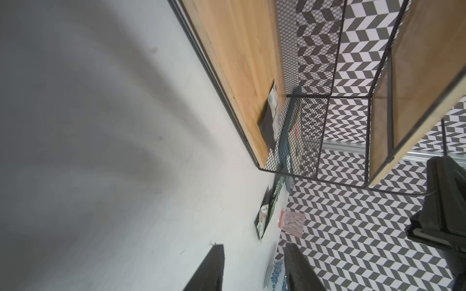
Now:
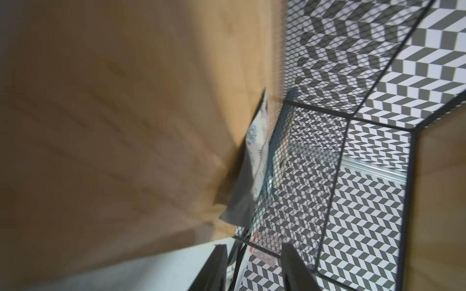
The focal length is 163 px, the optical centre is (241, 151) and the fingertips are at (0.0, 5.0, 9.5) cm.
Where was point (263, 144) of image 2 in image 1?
[276, 106]
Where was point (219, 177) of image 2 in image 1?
[256, 116]
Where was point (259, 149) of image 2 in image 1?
[274, 107]
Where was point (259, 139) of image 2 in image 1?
[273, 102]
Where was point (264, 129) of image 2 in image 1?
[275, 98]
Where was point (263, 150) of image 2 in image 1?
[276, 108]
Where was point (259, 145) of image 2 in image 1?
[274, 105]
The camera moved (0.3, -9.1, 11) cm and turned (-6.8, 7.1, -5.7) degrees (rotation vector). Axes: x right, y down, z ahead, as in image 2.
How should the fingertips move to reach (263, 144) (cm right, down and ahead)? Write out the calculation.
Match in image 1: (276, 106)
Lens distortion: small, but non-square pixels can throw off triangulation
Depth ≈ 13.5 cm
Right of the camera = (x - centre x) × depth / focal length = (263 - 241) × 13.5 / 163 = 1.8 cm
Down from the camera = (y - centre y) × depth / focal length = (144 - 151) × 13.5 / 163 = -0.6 cm
From the fingertips = (right, down, depth) - fingertips = (1.8, -0.6, 13.5) - (0.0, 5.0, 9.5) = (1.8, -5.6, 4.0) cm
If I closed now, would that point be between the fingertips? no
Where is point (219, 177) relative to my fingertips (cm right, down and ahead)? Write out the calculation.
Match in image 1: (256, 116)
Lens distortion: small
Corrected for the turn = (256, 116) rotated by (6.8, -7.1, 5.7) degrees = (240, 96)
Disparity in y = 96 - 177 = -81 px
Pixels from centre = 96 - 151 = -55 px
Depth = (focal length × move down - pixels from centre × move ahead) / disparity = (163 × (-9.1) - (-55) × 11) / (-81) = (-1483.3 - (-605)) / (-81) = -878.3 / (-81) = 10.8 cm
Right of the camera = (x - centre x) × depth / focal length = (219 - 241) × 10.8 / 163 = -1.5 cm
Down from the camera = (y - centre y) × depth / focal length = (177 - 151) × 10.8 / 163 = 1.7 cm
From the fingertips = (right, down, depth) - fingertips = (-1.5, 1.7, 10.8) - (0.0, 5.0, 9.5) = (-1.5, -3.3, 1.3) cm
If I closed now, would that point be between the fingertips? no
